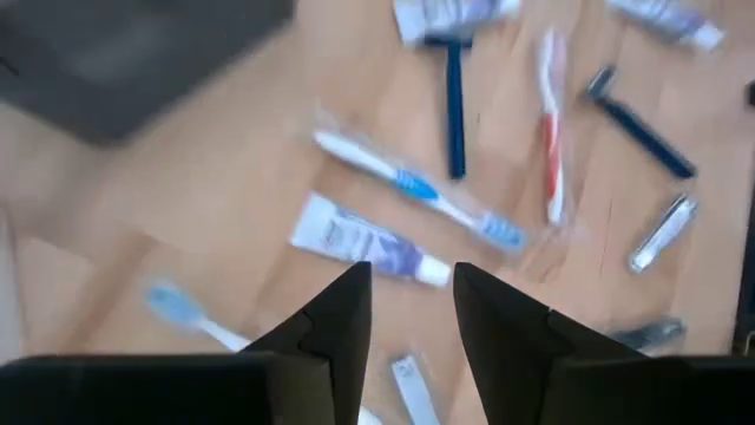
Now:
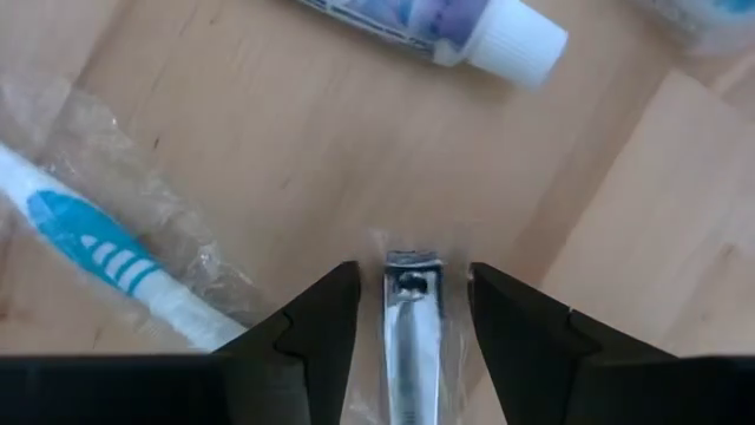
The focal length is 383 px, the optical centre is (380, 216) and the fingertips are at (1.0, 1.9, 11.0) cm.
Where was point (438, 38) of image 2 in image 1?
[404, 273]
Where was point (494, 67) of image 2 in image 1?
[426, 281]
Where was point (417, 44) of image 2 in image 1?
[398, 275]
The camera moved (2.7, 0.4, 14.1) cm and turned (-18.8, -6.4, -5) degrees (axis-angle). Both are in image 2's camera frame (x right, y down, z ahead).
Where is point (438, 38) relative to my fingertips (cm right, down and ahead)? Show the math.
In image 1: (404, 273)
Lens distortion: small
With the camera's turn undone = (404, 273) rotated by (18.8, 6.4, 5) degrees = (448, 150)
Parallax in y = 150 - 38 = 112 px
Pixels from centre = 150 - 216 = -66 px
Depth = (focal length × move down - pixels from centre × move ahead) / parallax = (383 × 0.4 - (-66) × 14.1) / 112 = (153.2 - (-930.6)) / 112 = 1083.8 / 112 = 9.7 cm
Right of the camera = (x - centre x) × depth / focal length = (438 - 380) × 9.7 / 383 = 1.5 cm
Down from the camera = (y - centre y) × depth / focal length = (38 - 216) × 9.7 / 383 = -4.5 cm
Offset = (right, down, depth) - fingertips = (1.5, -4.5, 9.7) - (1.0, 1.9, 11.0) = (0.5, -6.4, -1.3) cm
Would the fingertips close on that exact spot? no
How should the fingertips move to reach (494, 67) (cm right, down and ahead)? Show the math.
In image 1: (426, 281)
Lens distortion: small
With the camera's turn undone = (426, 281) rotated by (18.8, 6.4, 5) degrees = (470, 160)
Parallax in y = 160 - 67 = 93 px
Pixels from centre = 160 - 216 = -56 px
Depth = (focal length × move down - pixels from centre × move ahead) / parallax = (383 × 0.4 - (-56) × 14.1) / 93 = (153.2 - (-789.6)) / 93 = 942.8 / 93 = 10.1 cm
Right of the camera = (x - centre x) × depth / focal length = (494 - 380) × 10.1 / 383 = 3.0 cm
Down from the camera = (y - centre y) × depth / focal length = (67 - 216) × 10.1 / 383 = -3.9 cm
Offset = (right, down, depth) - fingertips = (3.0, -3.9, 10.1) - (1.0, 1.9, 11.0) = (2.0, -5.8, -0.9) cm
Would the fingertips close on that exact spot? no
